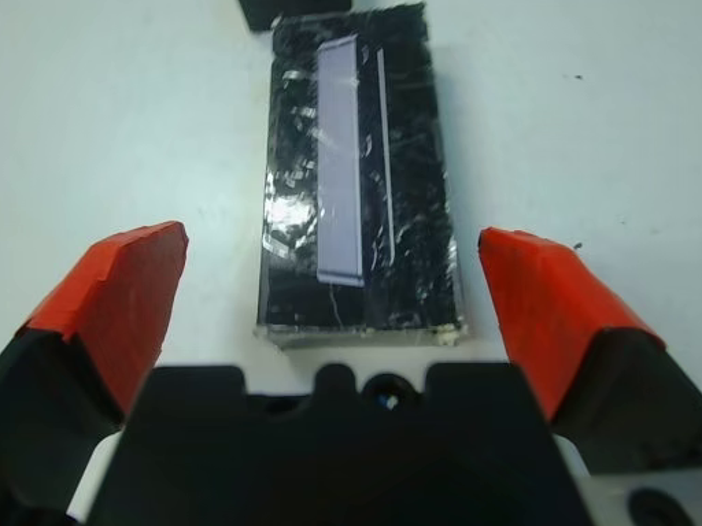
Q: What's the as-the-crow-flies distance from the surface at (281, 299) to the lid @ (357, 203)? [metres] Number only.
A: 0.037
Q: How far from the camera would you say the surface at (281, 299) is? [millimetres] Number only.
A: 119
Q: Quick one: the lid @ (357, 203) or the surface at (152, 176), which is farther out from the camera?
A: surface at (152, 176)
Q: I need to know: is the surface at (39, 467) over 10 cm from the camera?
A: No
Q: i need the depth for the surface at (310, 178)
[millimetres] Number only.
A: 130
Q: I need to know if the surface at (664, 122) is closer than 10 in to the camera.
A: Yes
